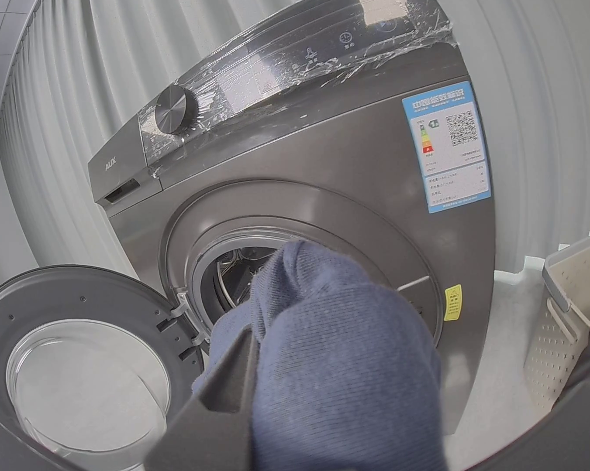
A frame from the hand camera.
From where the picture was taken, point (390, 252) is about 242mm away.
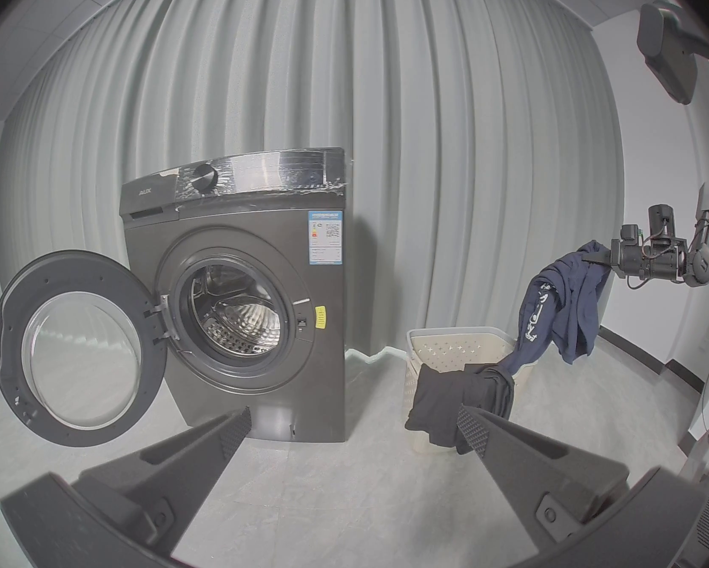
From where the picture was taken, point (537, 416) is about 670mm away.
